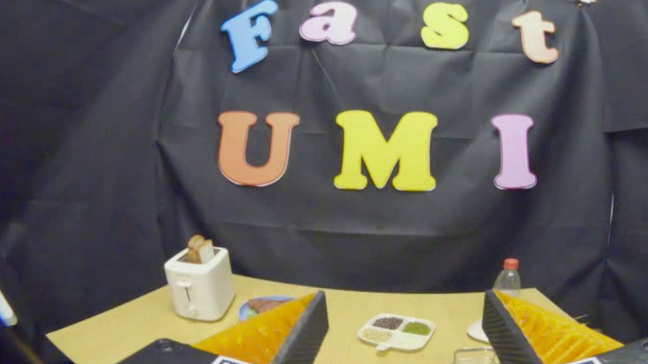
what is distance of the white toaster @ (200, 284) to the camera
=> about 25.5 in
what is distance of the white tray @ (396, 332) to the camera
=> about 25.2 in
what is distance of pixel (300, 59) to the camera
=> about 44.5 in
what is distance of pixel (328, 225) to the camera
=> about 43.5 in
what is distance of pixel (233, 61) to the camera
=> about 46.8 in
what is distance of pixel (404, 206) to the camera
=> about 41.7 in
